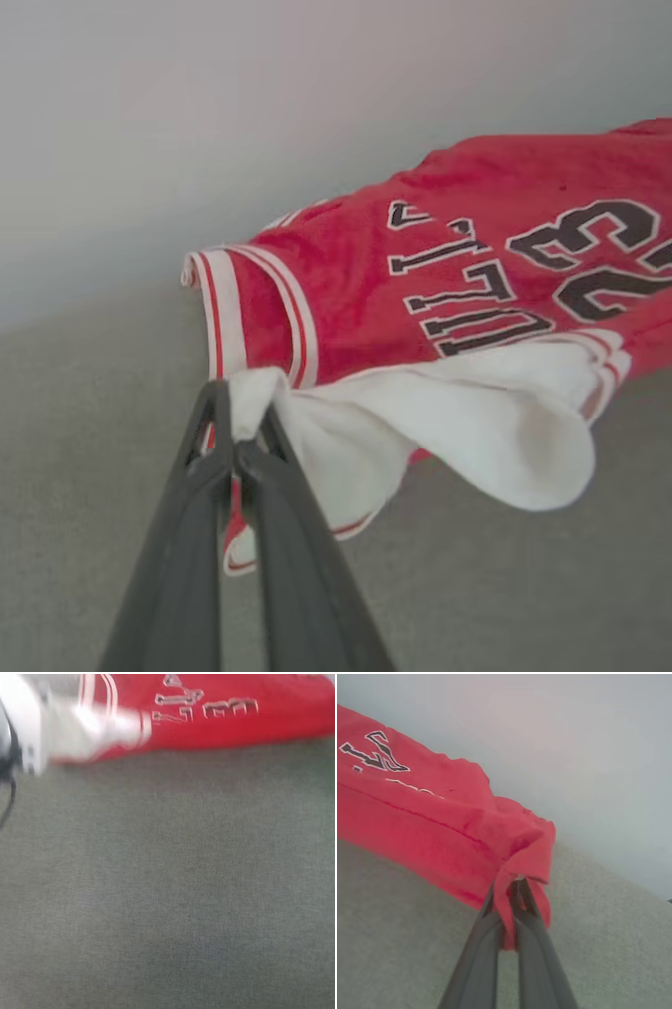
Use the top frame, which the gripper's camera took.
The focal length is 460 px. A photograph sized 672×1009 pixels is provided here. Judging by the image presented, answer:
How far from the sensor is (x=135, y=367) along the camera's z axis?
26.2cm

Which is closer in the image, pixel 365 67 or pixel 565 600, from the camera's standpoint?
pixel 565 600

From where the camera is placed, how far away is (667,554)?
0.793 ft

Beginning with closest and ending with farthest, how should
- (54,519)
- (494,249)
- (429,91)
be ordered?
1. (54,519)
2. (494,249)
3. (429,91)

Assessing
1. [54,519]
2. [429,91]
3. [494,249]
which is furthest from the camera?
[429,91]

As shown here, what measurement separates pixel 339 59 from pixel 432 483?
0.330 metres

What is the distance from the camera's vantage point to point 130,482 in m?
0.231

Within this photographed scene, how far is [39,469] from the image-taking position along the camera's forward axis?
0.230 metres

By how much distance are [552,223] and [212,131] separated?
0.279 m

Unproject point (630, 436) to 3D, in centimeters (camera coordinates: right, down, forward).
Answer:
(14.7, 5.1, 26.6)

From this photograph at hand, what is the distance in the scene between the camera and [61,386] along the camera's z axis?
0.253 metres

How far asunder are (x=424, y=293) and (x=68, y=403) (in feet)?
0.737

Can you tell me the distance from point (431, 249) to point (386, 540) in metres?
0.183

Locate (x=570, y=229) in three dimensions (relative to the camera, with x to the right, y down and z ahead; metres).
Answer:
(0.150, -0.069, 0.330)

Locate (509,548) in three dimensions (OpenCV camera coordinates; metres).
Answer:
(0.079, 0.099, 0.234)

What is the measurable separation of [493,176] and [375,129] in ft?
0.491

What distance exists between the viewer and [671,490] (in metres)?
0.256

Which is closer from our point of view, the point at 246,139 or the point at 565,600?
the point at 565,600

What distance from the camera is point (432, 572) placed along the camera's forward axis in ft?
0.742

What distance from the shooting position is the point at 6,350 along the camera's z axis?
264 mm

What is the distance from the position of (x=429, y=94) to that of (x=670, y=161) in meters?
0.194

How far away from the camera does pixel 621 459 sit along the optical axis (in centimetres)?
26.0

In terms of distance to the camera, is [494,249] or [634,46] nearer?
[494,249]
